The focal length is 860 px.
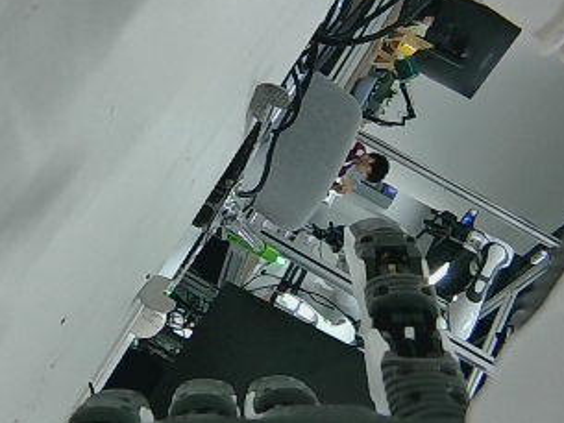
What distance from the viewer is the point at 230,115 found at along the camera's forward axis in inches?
21.11

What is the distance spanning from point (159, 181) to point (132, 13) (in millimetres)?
180

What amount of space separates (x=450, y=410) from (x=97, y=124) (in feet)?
0.489

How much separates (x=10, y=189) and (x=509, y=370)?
178 mm

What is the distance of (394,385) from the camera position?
21.6 cm

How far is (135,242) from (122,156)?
0.131m

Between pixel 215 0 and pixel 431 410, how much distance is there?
7.91 inches

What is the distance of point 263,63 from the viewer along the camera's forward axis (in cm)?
55.2

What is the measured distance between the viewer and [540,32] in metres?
0.201

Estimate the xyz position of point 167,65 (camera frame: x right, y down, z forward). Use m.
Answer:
(-0.044, -0.056, 0.328)

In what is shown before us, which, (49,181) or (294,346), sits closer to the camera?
(49,181)

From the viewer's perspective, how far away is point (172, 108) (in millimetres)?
371

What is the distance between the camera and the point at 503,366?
0.097m

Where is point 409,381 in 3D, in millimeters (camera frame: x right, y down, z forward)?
(31, 42, 215)

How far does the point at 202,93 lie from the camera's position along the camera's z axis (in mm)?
413

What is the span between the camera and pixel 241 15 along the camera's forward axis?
407 millimetres

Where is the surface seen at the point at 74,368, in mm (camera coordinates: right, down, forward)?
(-118, 90, 484)

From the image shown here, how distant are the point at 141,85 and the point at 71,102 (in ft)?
0.206

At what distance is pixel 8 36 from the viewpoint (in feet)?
0.618

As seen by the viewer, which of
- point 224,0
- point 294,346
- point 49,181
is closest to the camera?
point 49,181

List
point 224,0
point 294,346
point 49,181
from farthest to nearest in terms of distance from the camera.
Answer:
point 294,346 > point 224,0 > point 49,181

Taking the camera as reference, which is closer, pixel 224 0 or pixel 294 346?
pixel 224 0
